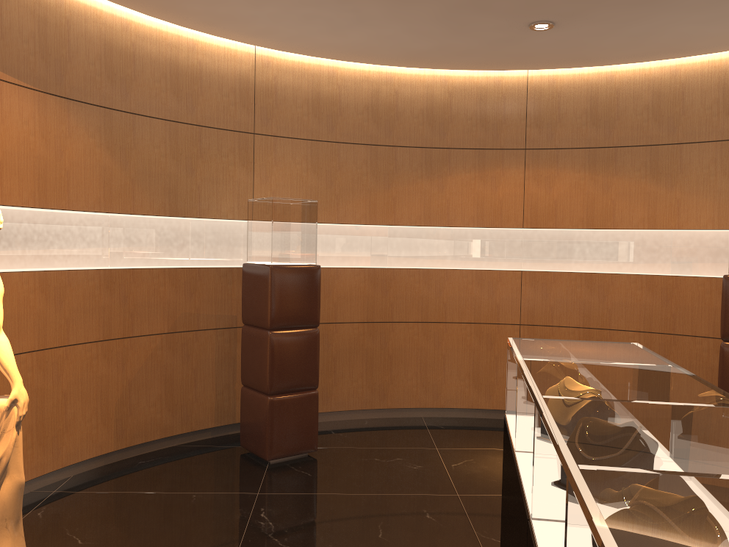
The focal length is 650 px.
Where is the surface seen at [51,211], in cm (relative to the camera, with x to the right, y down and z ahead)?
(-206, -41, 428)

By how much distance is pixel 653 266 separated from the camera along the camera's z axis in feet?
19.0

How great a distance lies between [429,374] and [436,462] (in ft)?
4.47

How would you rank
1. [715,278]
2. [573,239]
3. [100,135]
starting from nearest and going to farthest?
[100,135] < [715,278] < [573,239]

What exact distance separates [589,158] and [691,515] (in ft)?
17.6

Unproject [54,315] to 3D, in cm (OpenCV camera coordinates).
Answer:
(-206, 28, 433)

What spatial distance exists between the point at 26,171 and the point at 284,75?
2.43 meters

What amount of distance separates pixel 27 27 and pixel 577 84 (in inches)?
178

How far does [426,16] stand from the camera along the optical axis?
4684 mm

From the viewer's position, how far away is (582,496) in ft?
3.74

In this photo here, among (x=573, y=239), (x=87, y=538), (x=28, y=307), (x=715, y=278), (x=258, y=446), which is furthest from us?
(x=573, y=239)

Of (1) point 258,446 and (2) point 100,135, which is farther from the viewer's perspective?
(1) point 258,446

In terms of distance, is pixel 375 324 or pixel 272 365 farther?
pixel 375 324

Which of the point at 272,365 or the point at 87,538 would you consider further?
the point at 272,365

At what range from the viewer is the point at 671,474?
4.13 feet

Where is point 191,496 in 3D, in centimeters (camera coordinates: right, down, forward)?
(-113, 145, 425)

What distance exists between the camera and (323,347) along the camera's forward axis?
19.8 feet

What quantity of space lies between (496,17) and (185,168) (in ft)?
8.63

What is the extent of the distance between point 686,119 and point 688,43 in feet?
2.36

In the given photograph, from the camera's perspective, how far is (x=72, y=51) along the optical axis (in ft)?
14.4

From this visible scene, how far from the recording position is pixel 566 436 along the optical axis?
1.50 meters

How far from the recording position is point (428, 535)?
12.3 ft

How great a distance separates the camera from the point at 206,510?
4.03m
